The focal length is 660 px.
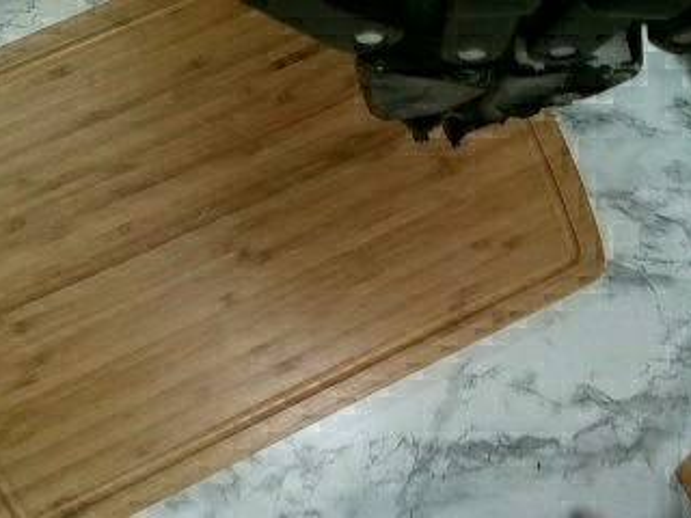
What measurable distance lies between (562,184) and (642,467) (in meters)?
0.18

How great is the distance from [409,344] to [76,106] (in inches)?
9.99

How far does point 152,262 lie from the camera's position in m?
0.40

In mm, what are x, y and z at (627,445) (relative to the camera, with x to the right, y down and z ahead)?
(175, 116, 424)

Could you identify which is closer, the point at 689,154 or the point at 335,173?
the point at 335,173

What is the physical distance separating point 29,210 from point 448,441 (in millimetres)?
291

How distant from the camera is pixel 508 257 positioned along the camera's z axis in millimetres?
420

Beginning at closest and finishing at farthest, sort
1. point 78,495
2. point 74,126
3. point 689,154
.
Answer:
point 78,495, point 74,126, point 689,154

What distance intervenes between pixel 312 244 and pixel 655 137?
247 millimetres

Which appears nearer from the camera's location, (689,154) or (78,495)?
(78,495)

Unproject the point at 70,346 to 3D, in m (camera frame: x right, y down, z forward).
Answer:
(-0.162, 0.051, 0.387)

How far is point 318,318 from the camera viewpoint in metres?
0.40

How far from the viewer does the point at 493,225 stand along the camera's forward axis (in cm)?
42.2

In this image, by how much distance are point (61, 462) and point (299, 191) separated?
0.691 feet

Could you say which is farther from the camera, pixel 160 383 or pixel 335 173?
pixel 335 173

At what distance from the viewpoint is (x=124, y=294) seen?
0.39m

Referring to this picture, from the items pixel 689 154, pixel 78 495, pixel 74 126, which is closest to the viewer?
pixel 78 495

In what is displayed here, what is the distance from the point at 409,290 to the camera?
41.0 cm

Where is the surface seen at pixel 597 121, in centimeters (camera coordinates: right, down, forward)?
(17.0, -9.3, 45.8)

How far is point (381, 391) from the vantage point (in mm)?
411

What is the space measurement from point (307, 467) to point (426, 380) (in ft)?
0.29

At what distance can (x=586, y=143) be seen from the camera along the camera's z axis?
17.89 inches

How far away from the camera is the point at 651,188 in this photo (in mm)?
454
